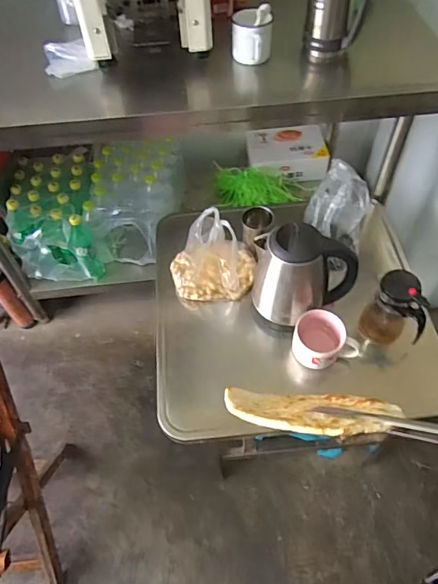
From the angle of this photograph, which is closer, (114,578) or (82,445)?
(114,578)

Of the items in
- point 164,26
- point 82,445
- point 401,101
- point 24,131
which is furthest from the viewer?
point 24,131

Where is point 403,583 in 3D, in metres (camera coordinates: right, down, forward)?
(0.452, 0.714, 1.087)

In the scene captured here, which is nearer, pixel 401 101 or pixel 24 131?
pixel 401 101

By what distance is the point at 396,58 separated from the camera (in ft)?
3.233

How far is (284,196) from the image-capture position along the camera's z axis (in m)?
1.576

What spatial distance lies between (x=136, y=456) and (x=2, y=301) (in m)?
0.642

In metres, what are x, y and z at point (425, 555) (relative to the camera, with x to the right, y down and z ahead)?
(0.519, 0.664, 1.119)

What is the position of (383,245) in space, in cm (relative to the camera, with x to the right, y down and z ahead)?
(47.1, -13.2, 127.5)

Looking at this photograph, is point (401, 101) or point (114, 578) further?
point (114, 578)

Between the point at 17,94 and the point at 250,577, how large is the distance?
58.83 inches

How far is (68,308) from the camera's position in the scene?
152.9 cm

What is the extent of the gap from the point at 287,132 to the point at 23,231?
0.950m

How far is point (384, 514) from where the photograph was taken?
116.8 centimetres

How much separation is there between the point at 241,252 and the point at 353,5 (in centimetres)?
54.5

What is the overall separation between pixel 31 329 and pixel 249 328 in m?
0.834

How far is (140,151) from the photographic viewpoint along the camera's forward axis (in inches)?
55.72

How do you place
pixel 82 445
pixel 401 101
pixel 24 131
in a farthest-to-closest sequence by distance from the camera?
1. pixel 24 131
2. pixel 82 445
3. pixel 401 101

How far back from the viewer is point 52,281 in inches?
55.03

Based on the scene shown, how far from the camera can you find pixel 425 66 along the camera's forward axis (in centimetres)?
95.2

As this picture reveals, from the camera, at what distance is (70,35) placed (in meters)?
1.111

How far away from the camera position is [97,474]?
1231 millimetres

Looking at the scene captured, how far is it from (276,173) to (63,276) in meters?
0.804
